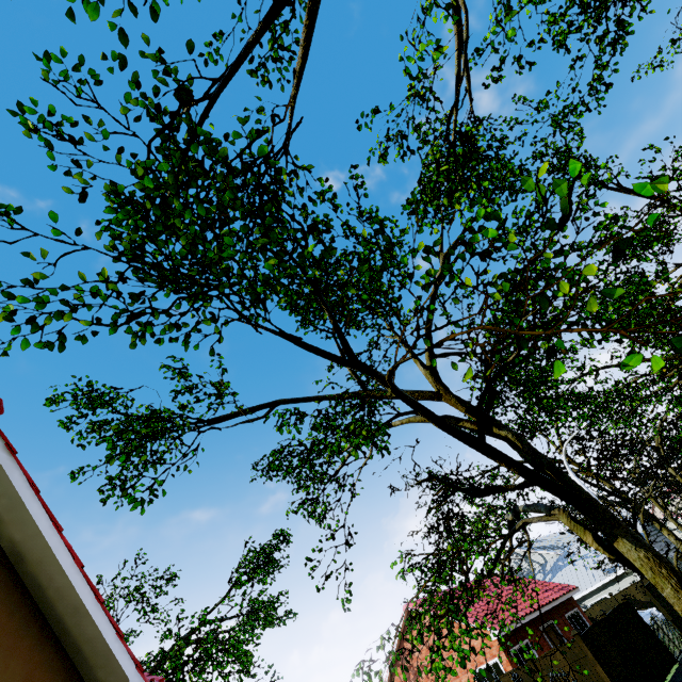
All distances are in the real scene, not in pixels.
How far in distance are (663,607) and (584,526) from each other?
63.2 ft

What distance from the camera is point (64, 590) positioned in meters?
2.82

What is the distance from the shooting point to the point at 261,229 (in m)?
3.64

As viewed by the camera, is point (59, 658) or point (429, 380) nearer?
point (59, 658)

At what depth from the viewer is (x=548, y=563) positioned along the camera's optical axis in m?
35.0

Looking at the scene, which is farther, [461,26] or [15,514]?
[461,26]

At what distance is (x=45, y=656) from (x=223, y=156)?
4446 mm

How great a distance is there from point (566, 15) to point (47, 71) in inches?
463

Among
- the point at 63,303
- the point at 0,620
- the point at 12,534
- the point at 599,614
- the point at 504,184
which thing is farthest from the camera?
the point at 599,614

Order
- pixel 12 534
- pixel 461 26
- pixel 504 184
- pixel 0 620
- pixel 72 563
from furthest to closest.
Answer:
pixel 504 184 → pixel 461 26 → pixel 72 563 → pixel 12 534 → pixel 0 620

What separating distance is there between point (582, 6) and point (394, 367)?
11092mm

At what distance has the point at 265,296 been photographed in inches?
218

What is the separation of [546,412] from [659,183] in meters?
9.55

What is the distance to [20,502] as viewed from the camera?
271 centimetres

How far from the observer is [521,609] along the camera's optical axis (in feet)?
65.7

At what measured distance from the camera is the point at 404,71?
4.66m

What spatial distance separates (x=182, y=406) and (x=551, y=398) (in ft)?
32.8

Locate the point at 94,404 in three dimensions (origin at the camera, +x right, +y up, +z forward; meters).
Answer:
(-6.62, -1.70, 9.15)

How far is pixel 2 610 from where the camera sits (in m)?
2.54

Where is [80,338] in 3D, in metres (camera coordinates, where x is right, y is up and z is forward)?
(-2.93, 0.03, 3.83)

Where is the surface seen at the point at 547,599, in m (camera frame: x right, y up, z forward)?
(13.03, -16.33, 21.55)

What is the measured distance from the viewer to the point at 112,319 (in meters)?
4.12
